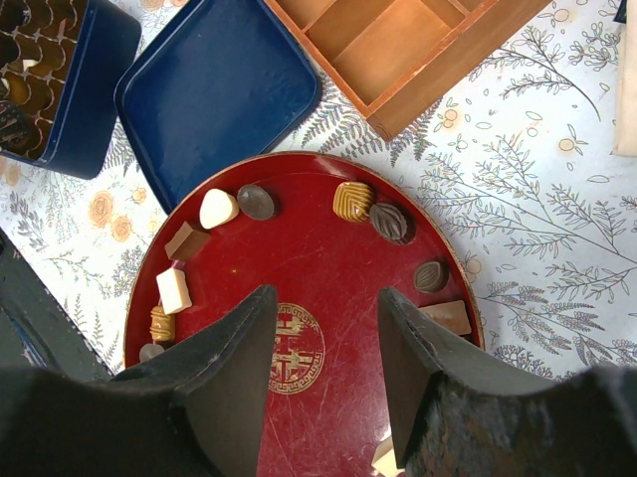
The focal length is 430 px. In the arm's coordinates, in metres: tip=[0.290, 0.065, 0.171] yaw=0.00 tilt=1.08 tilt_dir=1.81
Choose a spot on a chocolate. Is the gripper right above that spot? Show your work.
Chocolate: at (431, 273)
Where the gripper would land: (427, 303)
Gap right in the image ~ 0.007 m
Gap up in the image ~ 0.019 m
Image right, in the arm's axes = (cos(yaw), sin(yaw)) = (cos(0.00), sin(0.00)) = (1.000, 0.000)
Image up, in the arm's axes = (-sin(yaw), cos(yaw)) = (0.000, 1.000)
Move = gap right * image right + gap up * image up = 0.007 * (1.000, 0.000) + 0.019 * (0.000, 1.000) = (0.007, 0.019) m
Goal = tip + move = (0.290, 0.065) + (0.007, 0.019) = (0.297, 0.084) m
Length of the move = sqrt(0.007**2 + 0.019**2) = 0.02025 m
Lined up (within 0.02 m)? 0.02025 >= 0.02, so no
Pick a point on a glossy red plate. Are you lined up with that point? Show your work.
Glossy red plate: at (308, 252)
Where the gripper would land: (427, 303)
Gap right in the image ~ -0.090 m
Gap up in the image ~ 0.040 m
Image right, in the arm's axes = (cos(yaw), sin(yaw)) = (cos(0.00), sin(0.00)) = (1.000, 0.000)
Image up, in the arm's axes = (-sin(yaw), cos(yaw)) = (0.000, 1.000)
Move = gap right * image right + gap up * image up = -0.090 * (1.000, 0.000) + 0.040 * (0.000, 1.000) = (-0.090, 0.040) m
Goal = tip + move = (0.290, 0.065) + (-0.090, 0.040) = (0.200, 0.105) m
Length of the move = sqrt((-0.090)**2 + 0.040**2) = 0.098 m
Lined up (within 0.02 m)? 0.098 >= 0.02, so no
